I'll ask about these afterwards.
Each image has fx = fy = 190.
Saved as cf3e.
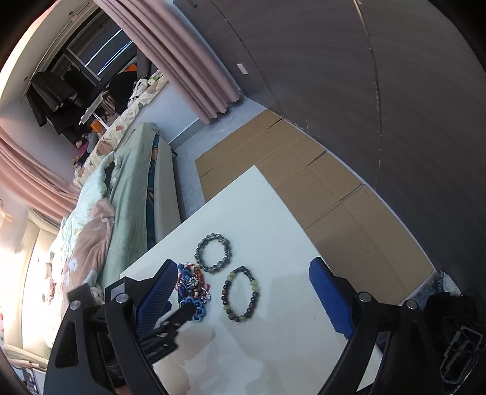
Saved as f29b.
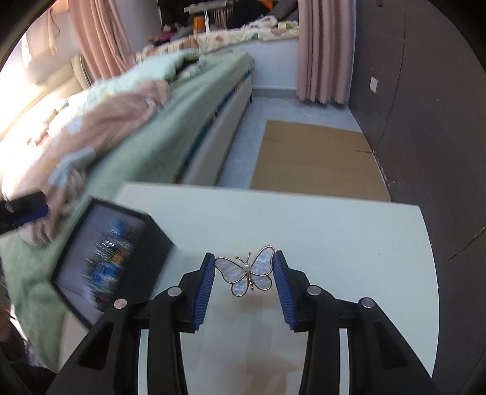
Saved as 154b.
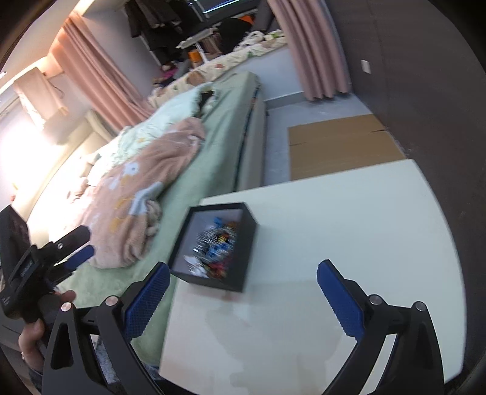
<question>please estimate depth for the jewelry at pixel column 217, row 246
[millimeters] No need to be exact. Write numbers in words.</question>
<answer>Two hundred seventy-three millimetres.</answer>
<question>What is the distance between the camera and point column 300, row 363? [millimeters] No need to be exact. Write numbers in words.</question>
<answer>One hundred fifty-four millimetres.</answer>
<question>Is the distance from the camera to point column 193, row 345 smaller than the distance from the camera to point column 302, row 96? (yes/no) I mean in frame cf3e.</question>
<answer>Yes.</answer>
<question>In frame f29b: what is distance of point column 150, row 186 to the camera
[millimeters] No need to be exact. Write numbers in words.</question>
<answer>Two hundred fifty-two millimetres.</answer>
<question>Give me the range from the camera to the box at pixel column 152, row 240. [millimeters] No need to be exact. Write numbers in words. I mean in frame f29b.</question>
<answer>One hundred fifty-four millimetres.</answer>
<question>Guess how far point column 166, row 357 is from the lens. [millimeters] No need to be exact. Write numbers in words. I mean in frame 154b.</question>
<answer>Two hundred twelve millimetres.</answer>
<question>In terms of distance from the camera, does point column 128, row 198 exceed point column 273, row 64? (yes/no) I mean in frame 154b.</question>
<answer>No.</answer>
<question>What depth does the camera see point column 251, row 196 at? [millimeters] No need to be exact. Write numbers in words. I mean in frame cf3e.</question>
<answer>Three hundred one millimetres.</answer>
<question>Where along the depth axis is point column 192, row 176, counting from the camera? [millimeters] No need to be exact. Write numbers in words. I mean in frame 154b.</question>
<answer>Five hundred six millimetres.</answer>
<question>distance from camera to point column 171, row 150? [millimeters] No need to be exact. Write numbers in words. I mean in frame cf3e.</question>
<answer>One thousand five hundred ninety-seven millimetres.</answer>
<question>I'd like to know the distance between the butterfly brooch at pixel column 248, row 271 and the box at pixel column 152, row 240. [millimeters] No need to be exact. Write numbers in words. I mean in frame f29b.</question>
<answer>Ninety millimetres.</answer>
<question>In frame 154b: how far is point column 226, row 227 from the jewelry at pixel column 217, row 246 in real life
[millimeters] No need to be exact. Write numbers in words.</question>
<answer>Thirty-six millimetres.</answer>
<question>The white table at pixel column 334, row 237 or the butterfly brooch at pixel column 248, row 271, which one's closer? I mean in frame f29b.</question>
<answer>The butterfly brooch.</answer>
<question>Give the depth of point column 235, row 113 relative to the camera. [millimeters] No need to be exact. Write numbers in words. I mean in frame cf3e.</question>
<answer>One thousand four hundred seventy-seven millimetres.</answer>
